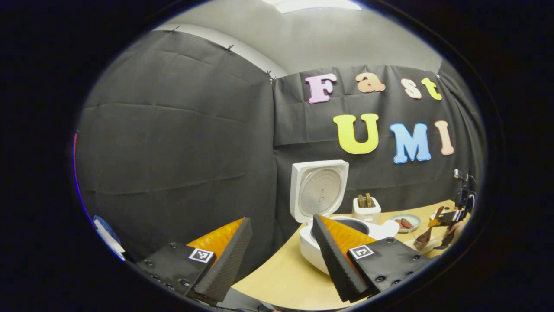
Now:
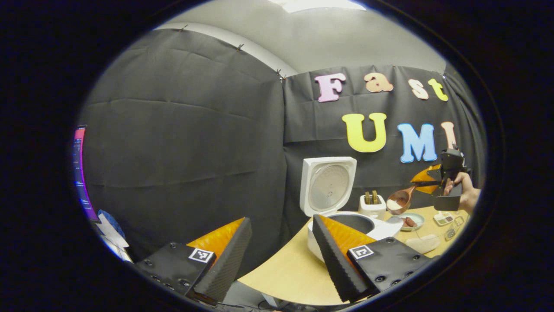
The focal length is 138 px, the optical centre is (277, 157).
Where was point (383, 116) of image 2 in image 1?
[375, 116]
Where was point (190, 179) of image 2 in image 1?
[178, 185]
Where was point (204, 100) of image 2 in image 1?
[191, 103]
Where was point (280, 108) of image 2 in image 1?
[270, 110]
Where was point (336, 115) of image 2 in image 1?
[327, 117]
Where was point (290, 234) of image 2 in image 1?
[283, 239]
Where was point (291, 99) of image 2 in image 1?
[280, 101]
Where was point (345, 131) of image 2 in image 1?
[336, 133]
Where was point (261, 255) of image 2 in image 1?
[255, 259]
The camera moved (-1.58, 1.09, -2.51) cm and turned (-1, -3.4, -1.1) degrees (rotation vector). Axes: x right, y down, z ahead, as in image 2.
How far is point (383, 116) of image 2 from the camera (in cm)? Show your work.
In image 1: (375, 116)
Lens distortion: too large to triangulate
Depth by eye ≈ 79.1 cm
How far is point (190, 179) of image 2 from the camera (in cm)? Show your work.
In image 1: (178, 185)
Lens distortion: too large to triangulate
Depth by eye ≈ 58.1 cm
